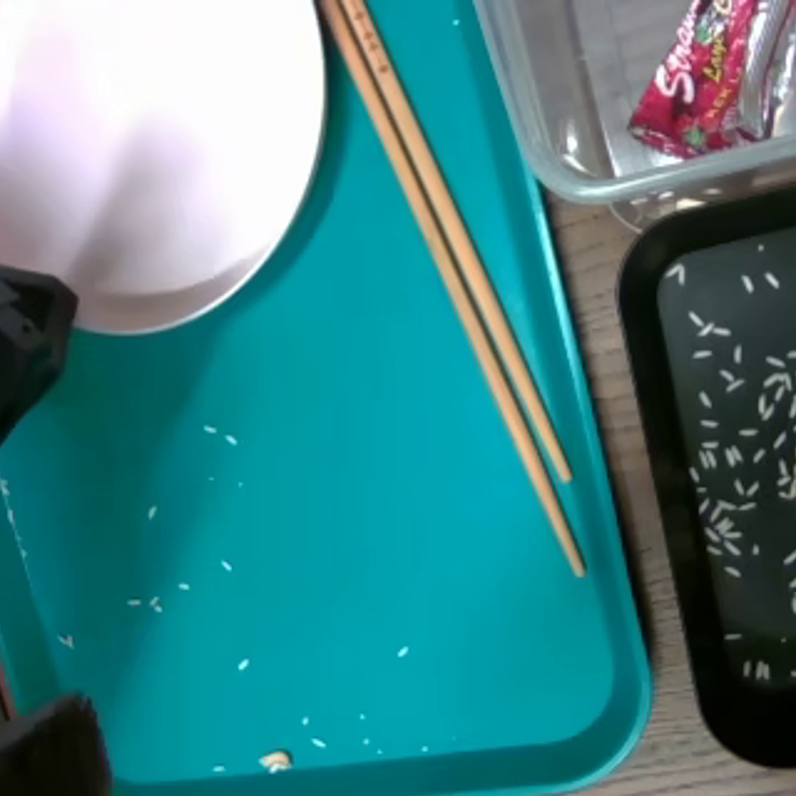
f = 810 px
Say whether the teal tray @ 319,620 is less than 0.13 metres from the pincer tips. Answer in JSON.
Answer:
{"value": false}
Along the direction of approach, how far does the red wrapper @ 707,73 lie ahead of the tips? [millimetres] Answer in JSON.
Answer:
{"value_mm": 216}
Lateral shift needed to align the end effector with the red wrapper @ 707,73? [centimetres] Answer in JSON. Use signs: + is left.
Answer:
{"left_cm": -7.1}
